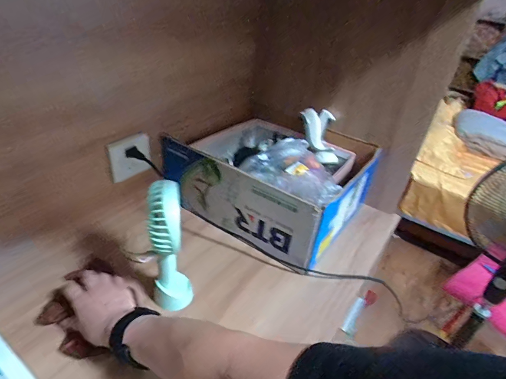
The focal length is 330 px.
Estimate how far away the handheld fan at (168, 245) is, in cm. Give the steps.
Endpoints: (162, 180), (174, 311)
True size ≈ 19.5 cm
Size in the image = √((174 − 162)² + (311 − 180)²) = 132 px
Distance from the camera = focal length × true size / size in the image = 330 × 19.5 / 132 = 48.8 cm
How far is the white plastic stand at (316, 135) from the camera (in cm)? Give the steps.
Endpoints: (322, 109), (326, 164)
True size ≈ 13.2 cm
Size in the image = √((326 − 322)² + (164 − 109)²) = 55 px
Distance from the camera = focal length × true size / size in the image = 330 × 13.2 / 55 = 79.2 cm
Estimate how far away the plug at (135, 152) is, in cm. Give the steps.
Endpoints: (124, 153), (145, 156)
True size ≈ 4.1 cm
Size in the image = √((145 − 124)² + (156 − 153)²) = 21 px
Distance from the camera = focal length × true size / size in the image = 330 × 4.1 / 21 = 64.4 cm
